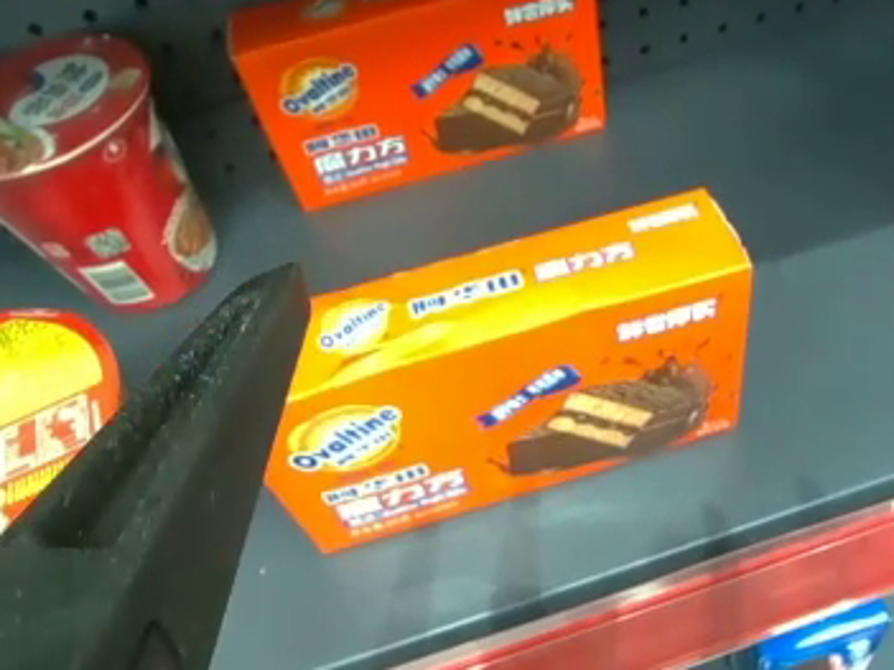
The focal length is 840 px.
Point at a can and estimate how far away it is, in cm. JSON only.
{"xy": [47, 143], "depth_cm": 33.5}
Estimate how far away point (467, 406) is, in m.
0.281
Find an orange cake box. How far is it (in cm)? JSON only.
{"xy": [533, 360], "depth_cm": 27.3}
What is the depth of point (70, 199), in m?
0.345
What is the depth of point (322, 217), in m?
0.450
